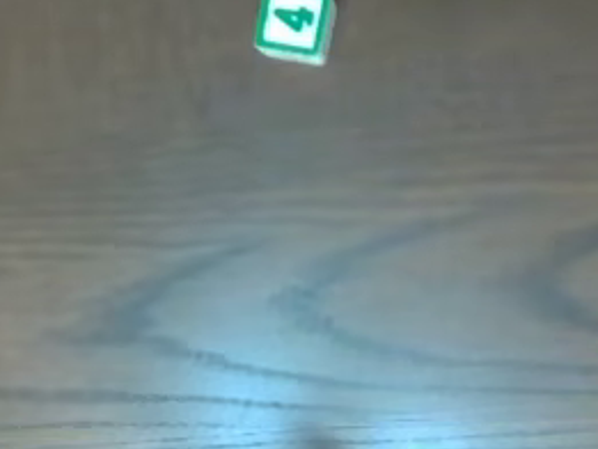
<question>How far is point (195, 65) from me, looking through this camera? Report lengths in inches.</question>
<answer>14.4</answer>
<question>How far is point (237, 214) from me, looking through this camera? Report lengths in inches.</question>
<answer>14.5</answer>
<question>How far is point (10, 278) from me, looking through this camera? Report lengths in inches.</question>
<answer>15.2</answer>
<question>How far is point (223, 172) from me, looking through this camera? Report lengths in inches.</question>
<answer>14.5</answer>
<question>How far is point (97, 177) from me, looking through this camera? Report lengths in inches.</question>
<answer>14.8</answer>
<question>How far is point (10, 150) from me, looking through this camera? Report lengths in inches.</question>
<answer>15.0</answer>
